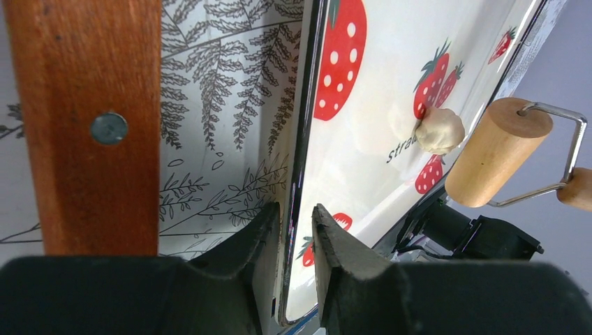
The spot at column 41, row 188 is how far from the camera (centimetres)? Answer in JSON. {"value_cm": 6.2}
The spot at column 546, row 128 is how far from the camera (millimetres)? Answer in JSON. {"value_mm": 198}
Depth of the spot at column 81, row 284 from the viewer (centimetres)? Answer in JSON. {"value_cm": 3.2}
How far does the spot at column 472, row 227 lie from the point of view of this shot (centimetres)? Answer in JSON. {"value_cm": 46.3}
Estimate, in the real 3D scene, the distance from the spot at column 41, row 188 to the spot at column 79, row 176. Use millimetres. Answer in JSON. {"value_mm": 8}
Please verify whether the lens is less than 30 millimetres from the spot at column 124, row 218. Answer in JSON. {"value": false}
